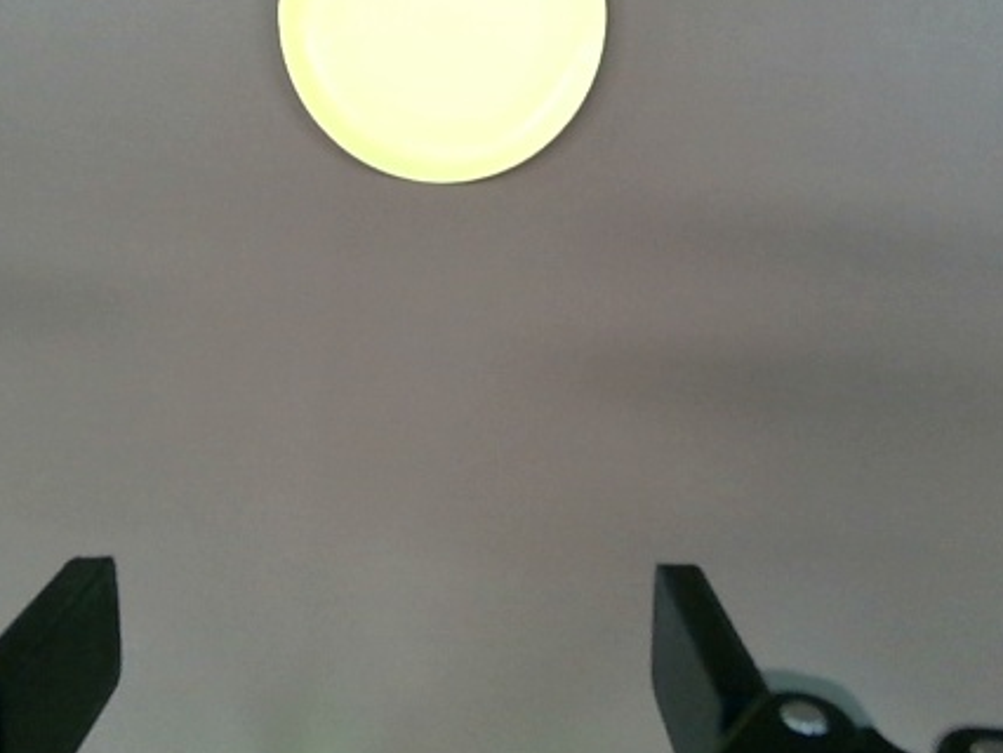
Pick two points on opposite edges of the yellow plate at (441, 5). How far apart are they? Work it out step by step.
Physical size ≈ 18.4 cm
Opposite edges: (279, 15), (603, 15)
Size in the image = 603 - 279 = 324 px
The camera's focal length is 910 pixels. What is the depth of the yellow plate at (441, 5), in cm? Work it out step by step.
Distance from the camera = focal length · physical size / size in the image = 910 · 18.4 / 324 = 51.7 cm
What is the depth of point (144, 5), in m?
0.53
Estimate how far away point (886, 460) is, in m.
0.60
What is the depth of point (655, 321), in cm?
57.6
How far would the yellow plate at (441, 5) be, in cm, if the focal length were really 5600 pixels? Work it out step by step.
Distance from the camera = focal length · physical size / size in the image = 5600 · 18.4 / 324 = 318.0 cm
